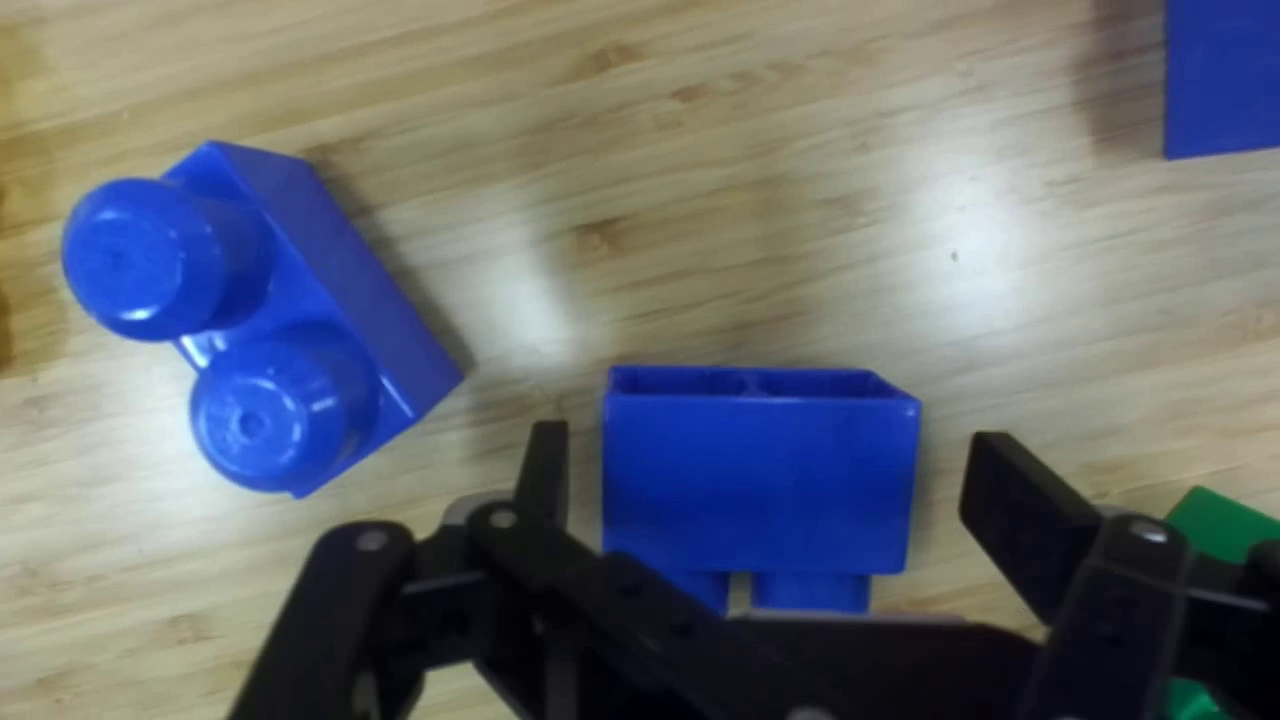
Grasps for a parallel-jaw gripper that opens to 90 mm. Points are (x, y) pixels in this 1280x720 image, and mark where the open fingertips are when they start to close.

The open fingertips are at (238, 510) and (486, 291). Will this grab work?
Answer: Yes

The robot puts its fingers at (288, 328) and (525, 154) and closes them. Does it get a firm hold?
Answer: No

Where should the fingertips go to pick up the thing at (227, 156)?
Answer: [[178, 393], [387, 245]]

